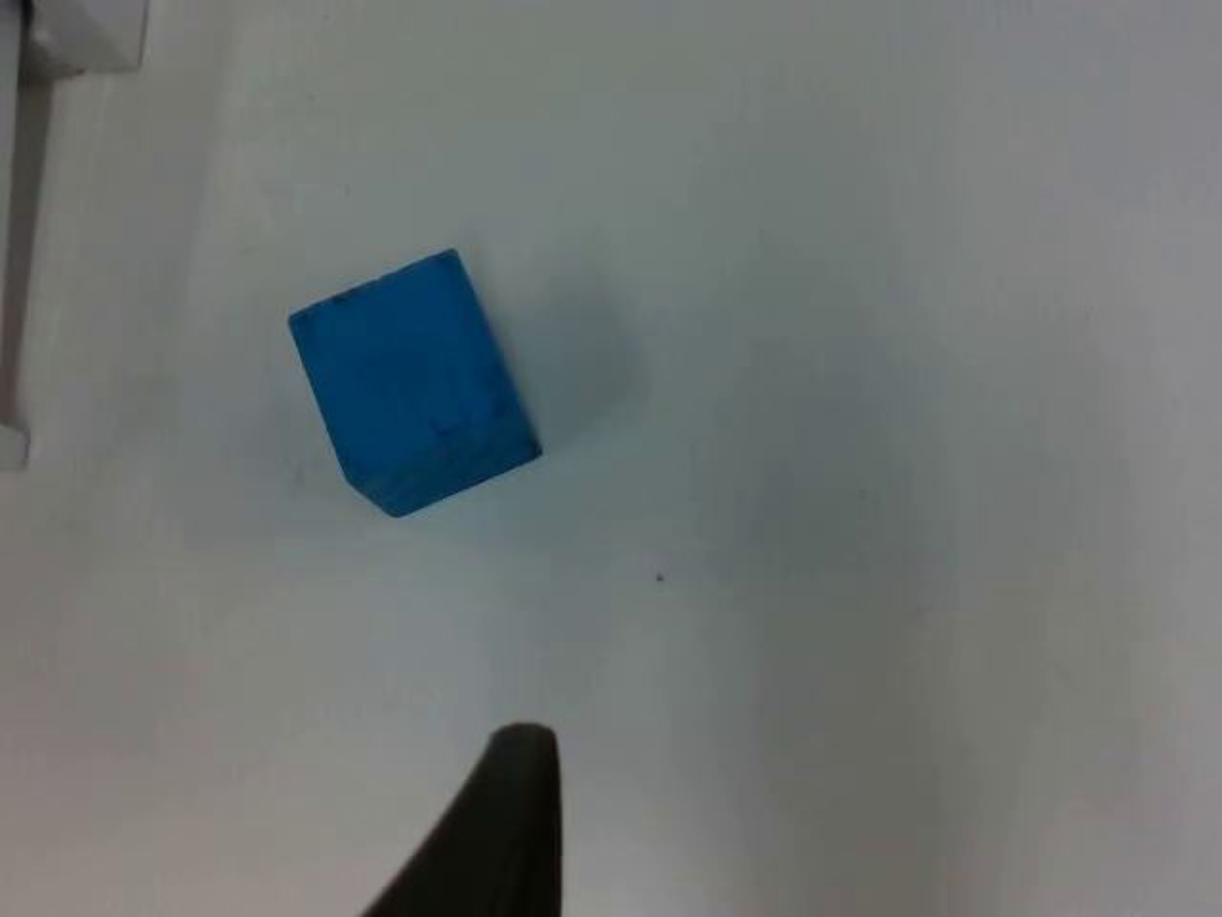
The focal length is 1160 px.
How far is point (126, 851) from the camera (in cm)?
32.8
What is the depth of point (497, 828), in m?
0.09
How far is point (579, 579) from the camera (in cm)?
33.8
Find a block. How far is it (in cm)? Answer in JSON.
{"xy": [411, 383], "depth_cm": 30.3}
